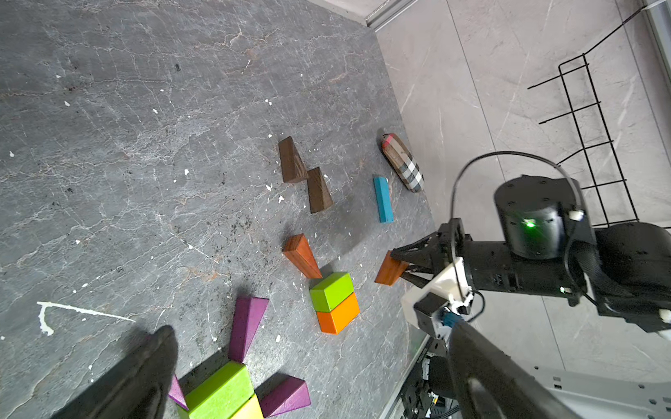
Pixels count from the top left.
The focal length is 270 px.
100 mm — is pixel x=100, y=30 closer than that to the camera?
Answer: No.
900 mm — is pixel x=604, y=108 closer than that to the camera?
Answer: Yes.
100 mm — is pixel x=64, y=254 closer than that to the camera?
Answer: No.
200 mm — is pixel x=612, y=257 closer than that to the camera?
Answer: No.
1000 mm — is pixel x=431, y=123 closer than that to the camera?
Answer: Yes.
